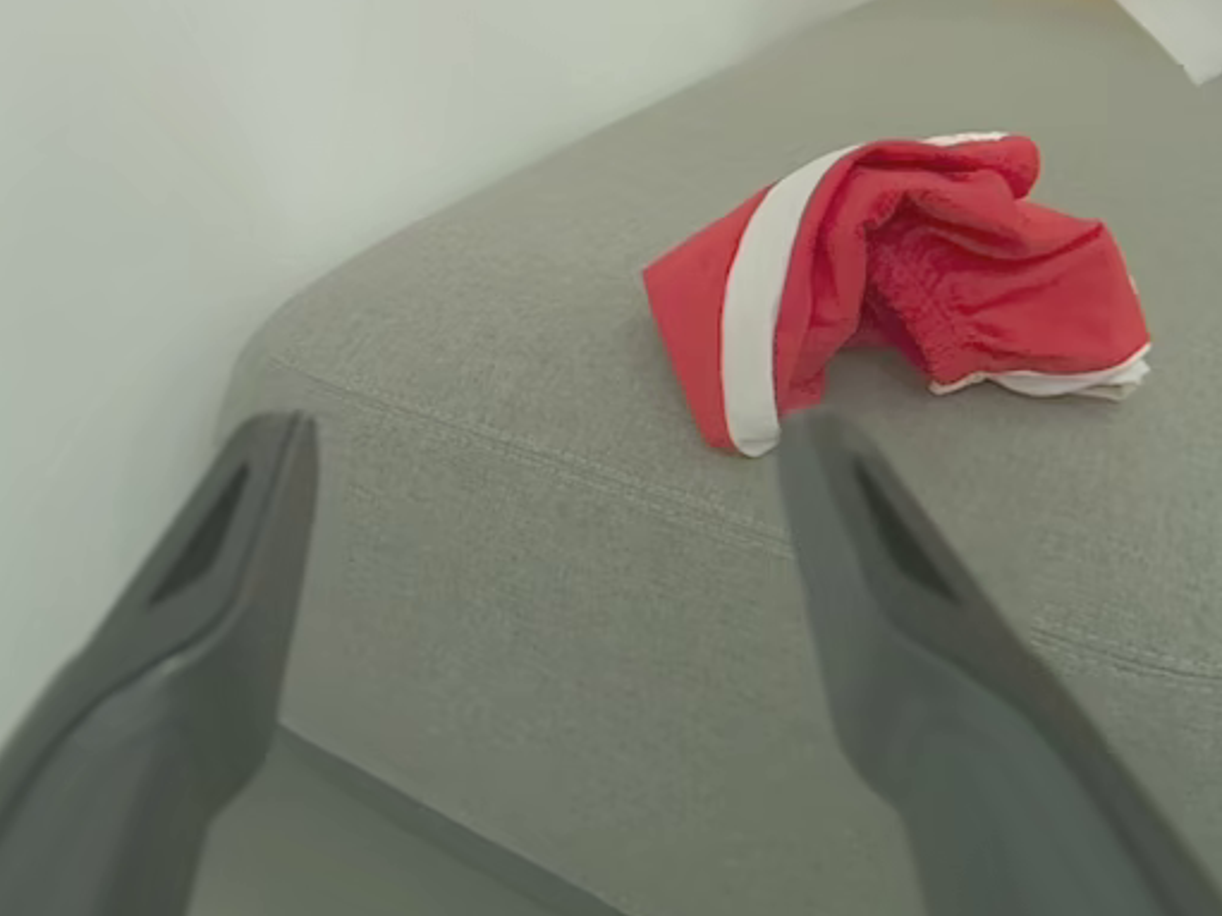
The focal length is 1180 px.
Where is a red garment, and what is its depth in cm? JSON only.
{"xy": [907, 249], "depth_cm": 44.9}
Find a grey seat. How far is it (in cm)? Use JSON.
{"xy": [555, 663], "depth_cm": 50.8}
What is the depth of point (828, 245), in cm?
43.9
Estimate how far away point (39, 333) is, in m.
0.578
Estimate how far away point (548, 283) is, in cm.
59.4
